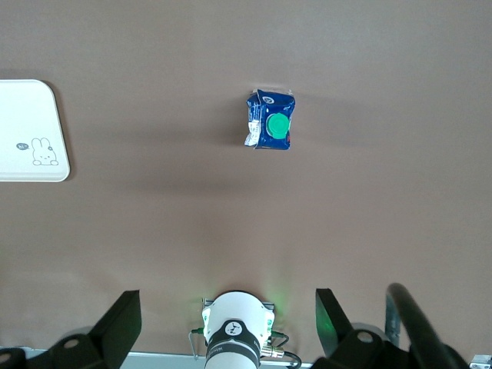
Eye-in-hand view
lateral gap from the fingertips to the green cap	Right: 5.4 centimetres.
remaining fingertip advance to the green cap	25.8 centimetres.
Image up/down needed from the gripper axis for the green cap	Up.
